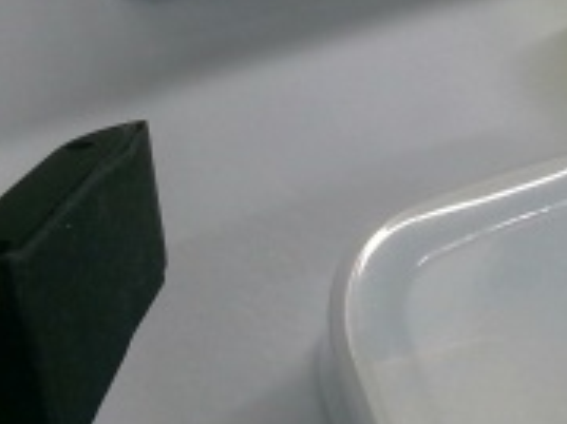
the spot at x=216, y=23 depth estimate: 25.8 centimetres
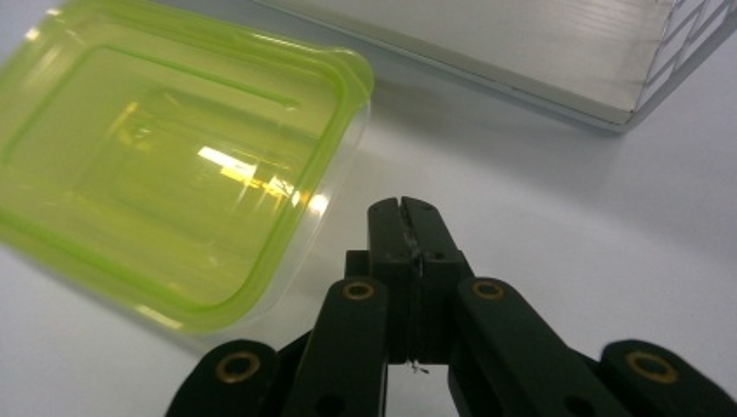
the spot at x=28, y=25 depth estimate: 23.7 centimetres
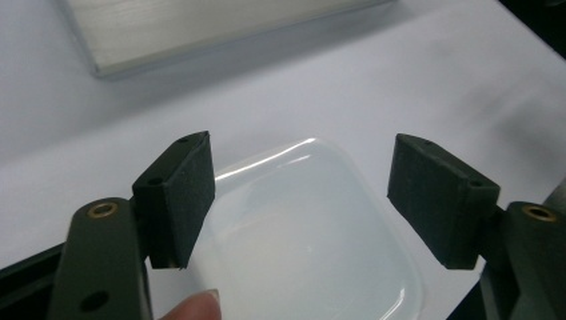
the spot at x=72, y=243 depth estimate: 6.1 centimetres
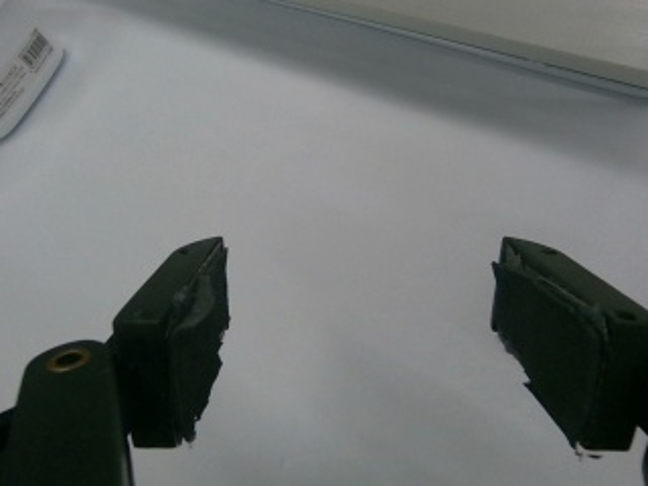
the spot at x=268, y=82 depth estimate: 26.9 centimetres
